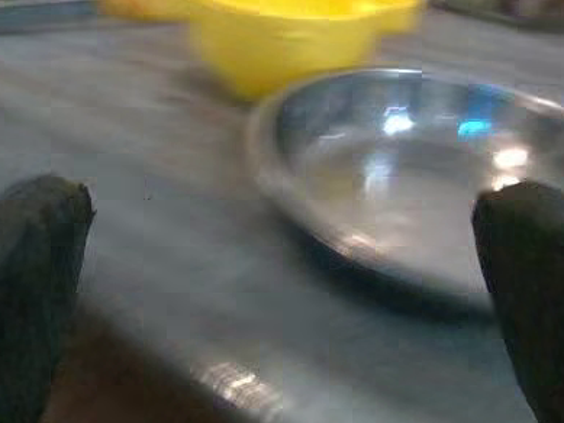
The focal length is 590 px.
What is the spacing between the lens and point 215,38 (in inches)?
11.03

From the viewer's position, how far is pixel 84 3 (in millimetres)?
373

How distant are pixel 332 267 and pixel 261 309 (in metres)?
0.032

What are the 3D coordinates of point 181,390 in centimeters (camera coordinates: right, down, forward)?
(-2.9, 5.2, 17.4)

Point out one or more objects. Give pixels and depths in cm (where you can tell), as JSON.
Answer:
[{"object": "yellow bowl", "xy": [273, 9]}, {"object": "steel bowl", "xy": [454, 170], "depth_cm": 25.3}]

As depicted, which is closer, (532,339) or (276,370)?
(532,339)

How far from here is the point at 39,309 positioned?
7.6 centimetres

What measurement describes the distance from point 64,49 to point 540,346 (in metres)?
0.312

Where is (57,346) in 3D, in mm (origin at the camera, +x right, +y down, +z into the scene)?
(-32, 19, 83)

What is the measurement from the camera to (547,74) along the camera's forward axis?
371 mm

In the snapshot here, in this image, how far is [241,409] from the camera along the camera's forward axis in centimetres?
16.6

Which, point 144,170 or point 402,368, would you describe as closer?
point 402,368

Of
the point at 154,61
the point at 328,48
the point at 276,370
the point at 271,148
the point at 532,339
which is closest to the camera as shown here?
the point at 532,339

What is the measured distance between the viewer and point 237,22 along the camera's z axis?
26.8 cm

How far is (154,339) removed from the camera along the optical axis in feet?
0.585

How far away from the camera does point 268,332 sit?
7.17 inches

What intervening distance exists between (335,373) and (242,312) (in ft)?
0.111
